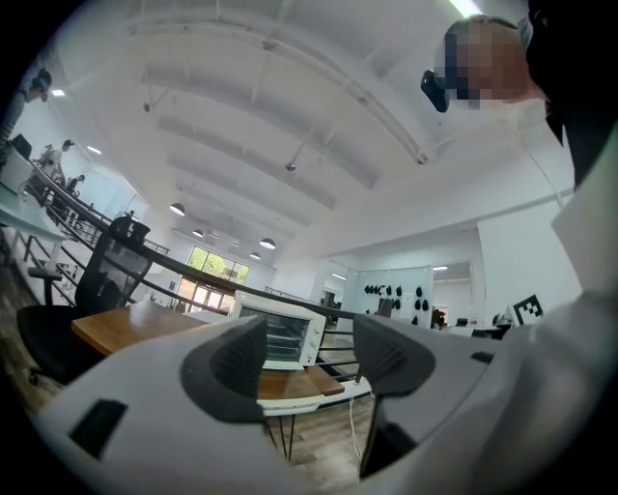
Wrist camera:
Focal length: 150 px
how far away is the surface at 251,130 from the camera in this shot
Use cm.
244.3 cm
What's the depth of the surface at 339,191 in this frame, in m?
3.627 m
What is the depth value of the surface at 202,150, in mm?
3007 mm
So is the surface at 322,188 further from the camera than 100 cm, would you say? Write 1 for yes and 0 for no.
1
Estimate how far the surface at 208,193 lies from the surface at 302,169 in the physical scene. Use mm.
3849 mm
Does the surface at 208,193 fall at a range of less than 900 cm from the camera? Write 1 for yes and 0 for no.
1
